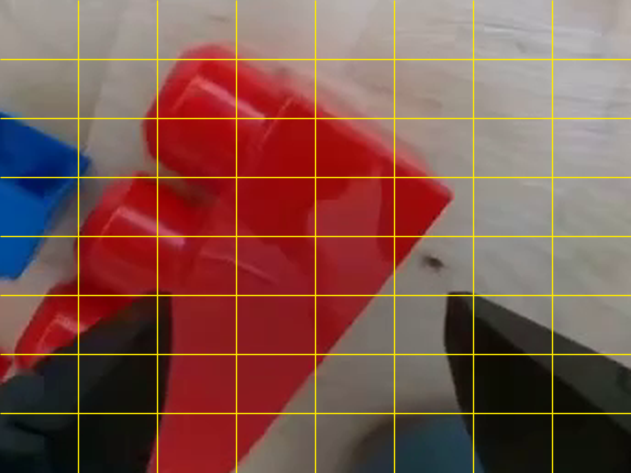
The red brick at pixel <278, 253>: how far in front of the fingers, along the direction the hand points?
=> 1.1 centimetres
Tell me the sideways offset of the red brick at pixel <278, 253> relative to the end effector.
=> left: 0.6 centimetres
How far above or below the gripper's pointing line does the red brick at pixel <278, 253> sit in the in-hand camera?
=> up: 0.7 centimetres
